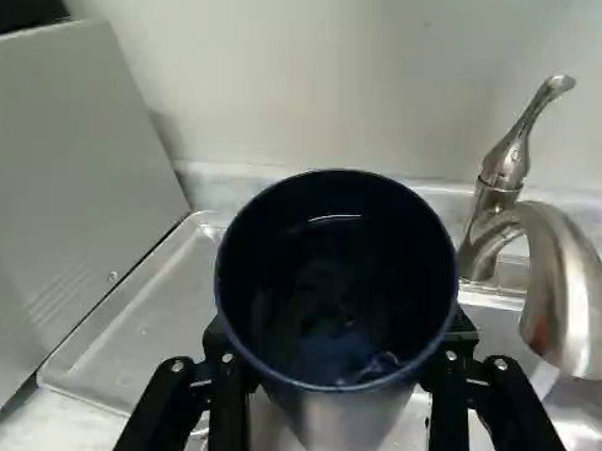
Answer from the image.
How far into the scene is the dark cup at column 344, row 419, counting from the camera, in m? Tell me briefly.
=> About 0.103 metres from the camera.
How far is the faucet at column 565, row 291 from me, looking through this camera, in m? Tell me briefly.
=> I'd estimate 0.151 metres.
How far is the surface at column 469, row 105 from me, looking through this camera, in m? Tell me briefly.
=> Roughly 0.365 metres.
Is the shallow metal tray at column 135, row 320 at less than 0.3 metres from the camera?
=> no
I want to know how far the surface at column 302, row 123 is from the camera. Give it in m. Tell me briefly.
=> Estimated at 0.459 metres.
